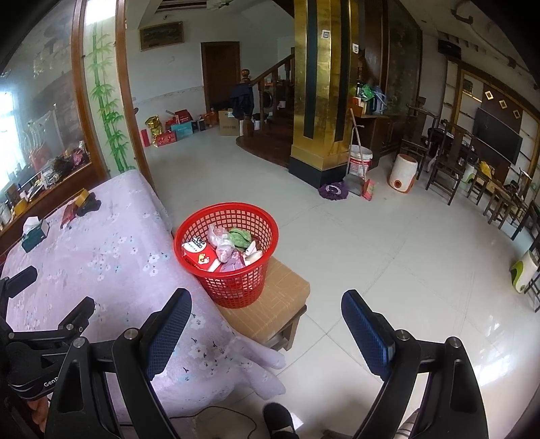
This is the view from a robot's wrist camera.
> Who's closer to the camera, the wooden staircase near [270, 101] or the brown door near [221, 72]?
The wooden staircase.
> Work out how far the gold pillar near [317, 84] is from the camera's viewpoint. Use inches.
55.0 inches or so.
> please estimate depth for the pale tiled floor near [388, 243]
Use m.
It's about 1.440 metres away.
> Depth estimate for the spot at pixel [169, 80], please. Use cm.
I'd say 312.2 centimetres.
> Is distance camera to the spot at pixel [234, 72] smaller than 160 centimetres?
No
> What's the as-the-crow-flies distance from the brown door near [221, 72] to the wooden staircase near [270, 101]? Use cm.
approx 198.4 centimetres
